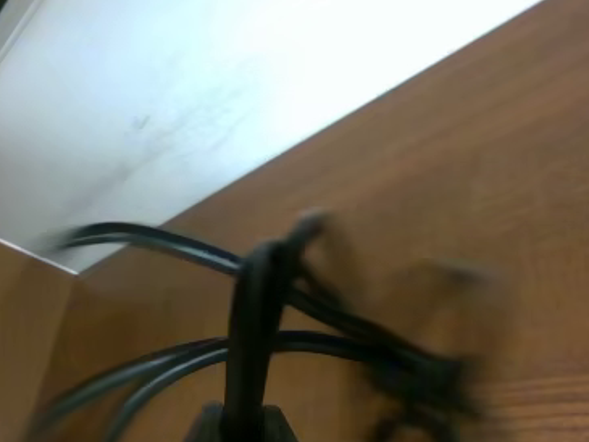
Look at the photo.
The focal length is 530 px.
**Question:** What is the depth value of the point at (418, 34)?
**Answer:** 615 mm, roughly.

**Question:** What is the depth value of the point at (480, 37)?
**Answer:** 612 mm, roughly.

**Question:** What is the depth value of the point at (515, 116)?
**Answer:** 524 mm, roughly.

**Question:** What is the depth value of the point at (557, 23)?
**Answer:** 545 mm, roughly.

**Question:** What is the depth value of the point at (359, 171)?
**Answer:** 646 mm, roughly.

